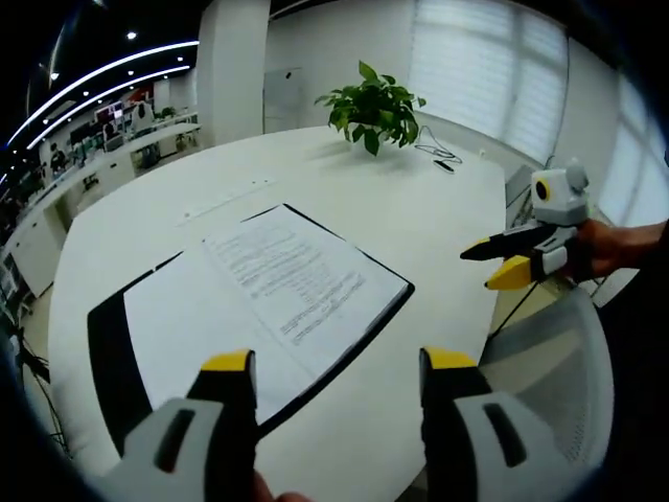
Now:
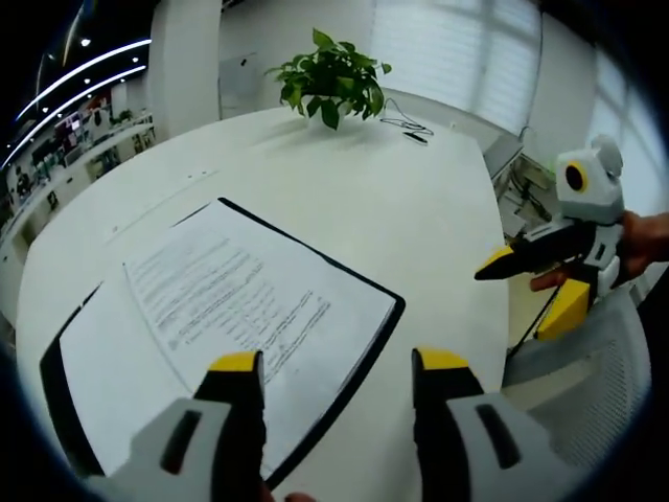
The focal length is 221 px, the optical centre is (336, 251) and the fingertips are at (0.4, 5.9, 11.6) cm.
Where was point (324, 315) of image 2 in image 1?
[361, 286]
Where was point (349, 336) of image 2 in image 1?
[375, 300]
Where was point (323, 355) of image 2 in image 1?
[358, 308]
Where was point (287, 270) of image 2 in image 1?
[338, 257]
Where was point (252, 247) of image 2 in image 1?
[313, 241]
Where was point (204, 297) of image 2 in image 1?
[278, 269]
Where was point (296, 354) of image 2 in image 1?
[341, 306]
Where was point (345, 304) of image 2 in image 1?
[375, 281]
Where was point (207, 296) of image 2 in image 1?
[281, 268]
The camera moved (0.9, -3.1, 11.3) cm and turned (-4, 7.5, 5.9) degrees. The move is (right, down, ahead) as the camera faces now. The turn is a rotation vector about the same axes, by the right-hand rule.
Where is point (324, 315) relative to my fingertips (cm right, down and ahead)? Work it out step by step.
Same point in image 1: (361, 286)
Lens distortion: small
Corrected for the turn = (361, 286) rotated by (4, -7.5, -5.9) degrees = (335, 269)
Parallax in y = 269 − 315 = -46 px
Pixels from centre = 269 − 251 = 18 px
Depth = (focal length × move down − pixels from centre × move ahead) / parallax = (221 × (-3.1) − 18 × 11.3) / (-46) = (-685.1 − 203.4) / (-46) = -888.5 / (-46) = 19.3 cm
Right of the camera ≈ -1.1 cm
Down from the camera ≈ 5.8 cm
Offset = (right, down, depth) − fingertips = (-1.1, 5.8, 19.3) − (0.4, 5.9, 11.6) = (-1.5, -0.1, 7.7) cm
Between the fingers? no
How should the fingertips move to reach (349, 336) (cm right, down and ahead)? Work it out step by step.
Same point in image 1: (375, 300)
Lens distortion: small
Corrected for the turn = (375, 300) rotated by (4, -7.5, -5.9) degrees = (349, 281)
Parallax in y = 281 − 336 = -55 px
Pixels from centre = 281 − 251 = 30 px
Depth = (focal length × move down − pixels from centre × move ahead) / parallax = (221 × (-3.1) − 30 × 11.3) / (-55) = (-685.1 − 339) / (-55) = -1024.1 / (-55) = 18.6 cm
Right of the camera ≈ 1.1 cm
Down from the camera ≈ 7.5 cm
Offset = (right, down, depth) − fingertips = (1.1, 7.5, 18.6) − (0.4, 5.9, 11.6) = (0.7, 1.6, 7.0) cm
Between the fingers? no
